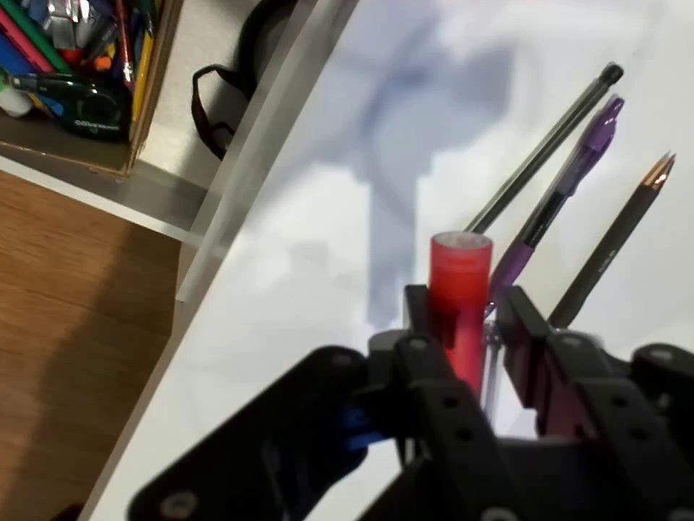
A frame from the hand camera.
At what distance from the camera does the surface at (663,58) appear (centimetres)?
~27.7 cm
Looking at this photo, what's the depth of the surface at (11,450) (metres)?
~1.129 m
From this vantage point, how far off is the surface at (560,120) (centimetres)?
~27.9 cm
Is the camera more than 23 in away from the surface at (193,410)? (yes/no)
no
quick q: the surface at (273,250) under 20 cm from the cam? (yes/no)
no
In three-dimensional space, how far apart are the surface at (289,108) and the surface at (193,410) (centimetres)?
~17.1 cm
